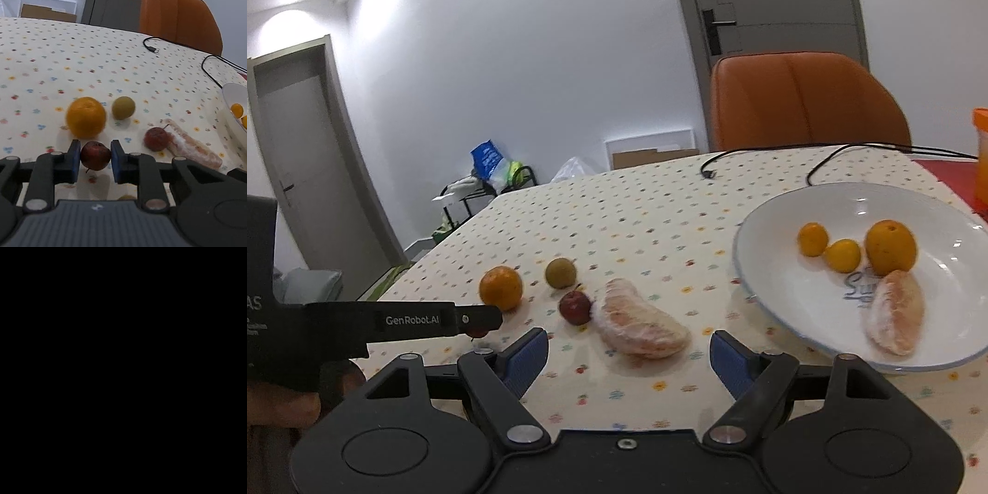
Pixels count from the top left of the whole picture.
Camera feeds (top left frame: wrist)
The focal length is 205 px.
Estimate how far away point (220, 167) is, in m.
0.198
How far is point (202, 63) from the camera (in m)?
0.462
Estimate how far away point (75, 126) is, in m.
0.181
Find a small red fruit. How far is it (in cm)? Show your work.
Location: (95, 156)
Edges: (95, 141), (95, 171)
Apparent span = 171 - 141 = 30 px
True span: about 2.0 cm
Depth = focal length * true span / apparent span = 205 * 2.0 / 30 = 13.7 cm
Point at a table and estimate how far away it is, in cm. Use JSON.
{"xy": [16, 77], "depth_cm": 24.7}
